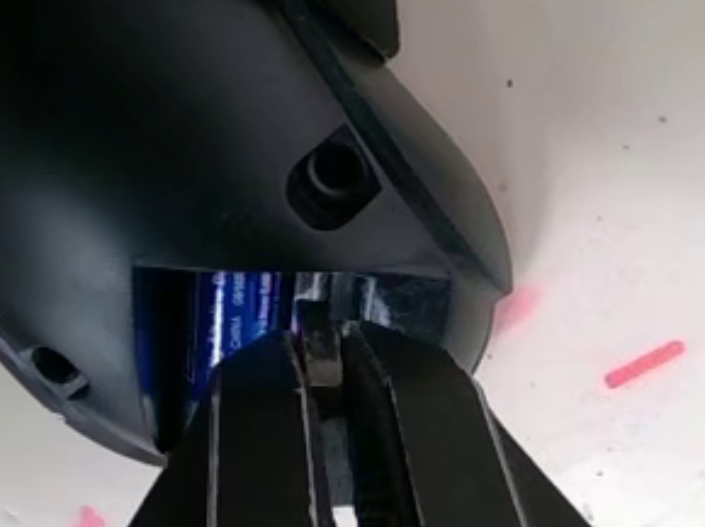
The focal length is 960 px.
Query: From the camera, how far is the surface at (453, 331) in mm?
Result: 122 millimeters.
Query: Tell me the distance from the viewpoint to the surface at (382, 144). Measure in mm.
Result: 102 millimeters.
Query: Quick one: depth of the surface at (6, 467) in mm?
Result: 169 millimeters.
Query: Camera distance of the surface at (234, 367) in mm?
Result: 93 millimeters.
